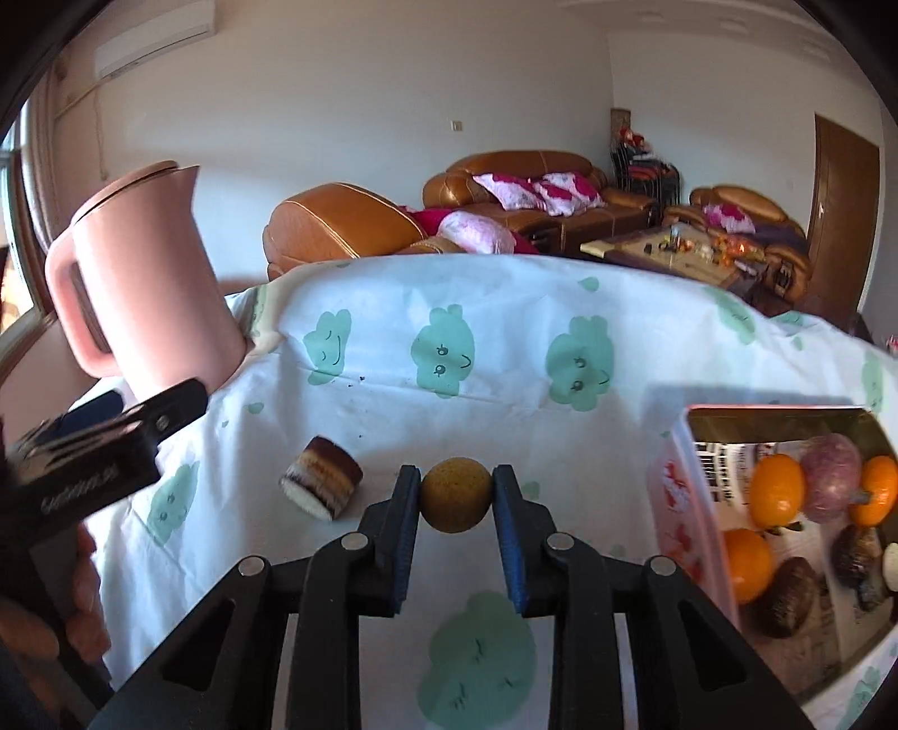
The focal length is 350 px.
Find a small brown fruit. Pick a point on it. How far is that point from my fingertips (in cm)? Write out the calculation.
Where the fingertips would meet: at (455, 481), depth: about 12.9 cm
Small brown fruit: at (456, 494), depth: about 10.7 cm
Ahead = object depth - fingertip depth = 10.7 - 12.9 = -2.2 cm
Right of the fingertips: about 0.0 cm
Down from the fingertips: about -0.2 cm
Straight-line distance = sqrt(ahead^2 + right^2 + down^2) = sqrt((-2.2)^2 + 0.0^2 + (-0.2)^2) = 2.2 cm
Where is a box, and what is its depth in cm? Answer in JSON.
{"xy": [673, 494], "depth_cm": 12.4}
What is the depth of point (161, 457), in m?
0.198
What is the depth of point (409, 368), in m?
0.242
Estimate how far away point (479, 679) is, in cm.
9.6
